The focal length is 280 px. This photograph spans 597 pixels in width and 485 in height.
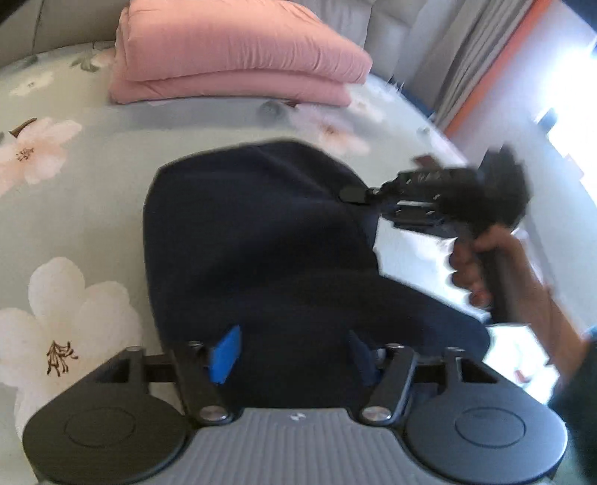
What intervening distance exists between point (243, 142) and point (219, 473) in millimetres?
502

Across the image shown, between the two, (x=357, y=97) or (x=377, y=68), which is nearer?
(x=357, y=97)

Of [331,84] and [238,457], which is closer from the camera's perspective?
[238,457]

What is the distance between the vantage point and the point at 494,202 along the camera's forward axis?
0.20 meters

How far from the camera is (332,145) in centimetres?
56.6

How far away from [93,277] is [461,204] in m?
0.36

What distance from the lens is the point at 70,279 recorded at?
0.748 ft

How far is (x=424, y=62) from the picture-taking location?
1309mm

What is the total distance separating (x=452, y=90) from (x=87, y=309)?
1.84m

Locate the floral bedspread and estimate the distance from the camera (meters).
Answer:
(75, 209), 0.272 meters

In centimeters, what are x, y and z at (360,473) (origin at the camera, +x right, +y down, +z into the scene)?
(1.1, 3.8, 4.2)

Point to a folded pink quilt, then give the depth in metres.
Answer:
[231, 55], 0.427 metres

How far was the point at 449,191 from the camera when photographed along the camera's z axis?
21.3 cm

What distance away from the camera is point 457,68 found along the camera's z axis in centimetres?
115.3

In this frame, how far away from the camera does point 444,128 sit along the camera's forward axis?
1.39m

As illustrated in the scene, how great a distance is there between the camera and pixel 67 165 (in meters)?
0.30

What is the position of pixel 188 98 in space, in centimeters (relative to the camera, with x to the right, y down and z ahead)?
(-23.4, -35.8, 48.4)

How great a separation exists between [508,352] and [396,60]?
4.707 feet

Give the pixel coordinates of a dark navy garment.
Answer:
[256,238]

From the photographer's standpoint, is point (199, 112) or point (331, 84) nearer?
point (199, 112)
